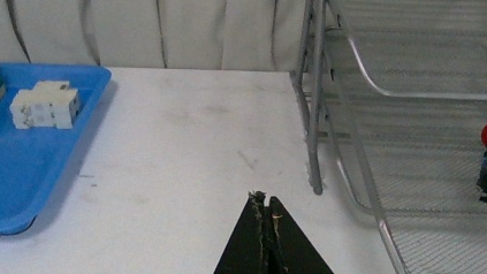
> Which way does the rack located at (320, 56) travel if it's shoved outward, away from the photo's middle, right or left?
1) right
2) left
1
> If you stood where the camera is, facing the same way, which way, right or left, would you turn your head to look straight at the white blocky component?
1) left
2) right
1
